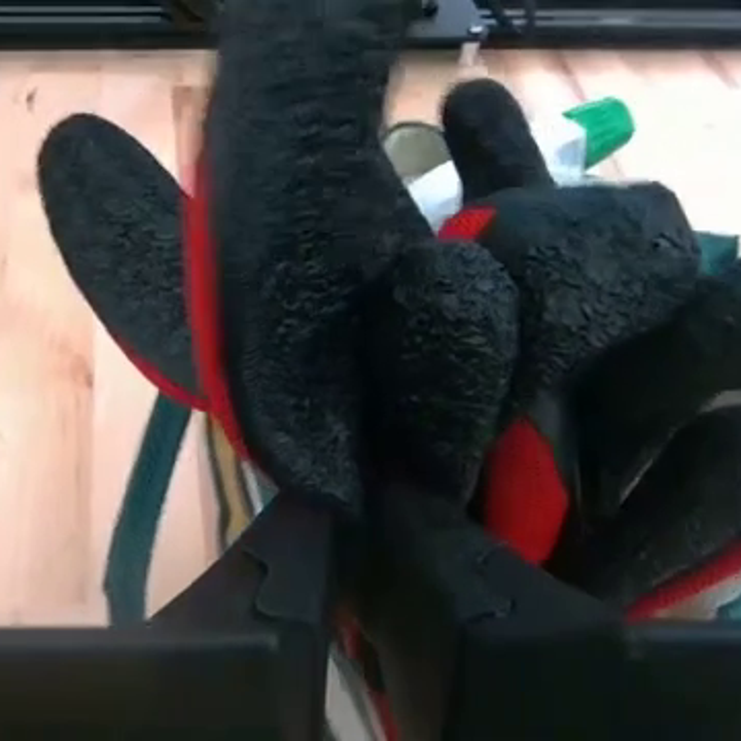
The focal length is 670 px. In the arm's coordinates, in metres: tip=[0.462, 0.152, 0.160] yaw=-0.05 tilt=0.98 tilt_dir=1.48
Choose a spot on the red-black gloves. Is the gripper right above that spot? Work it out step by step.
Red-black gloves: pixel (453, 309)
Spot straight below the gripper: (349, 484)
Error right in the picture ≈ 0.010 m
Error up in the picture ≈ 0.012 m
Picture right, in the arm's axes = (cos(yaw), sin(yaw)) = (cos(-0.05), sin(-0.05)) = (0.999, -0.050)
Picture up, in the arm's axes = (-sin(yaw), cos(yaw)) = (0.050, 0.999)
Move = error right × picture right + error up × picture up = 0.010 × (0.999, -0.050) + 0.012 × (0.050, 0.999) = (0.011, 0.011) m
New position = tip + move = (0.462, 0.152) + (0.011, 0.011) = (0.473, 0.163) m
Length of the move = √(0.011² + 0.011²) = 0.016 m
Lined up (within 0.02 m)? 0.016 < 0.02, so yes
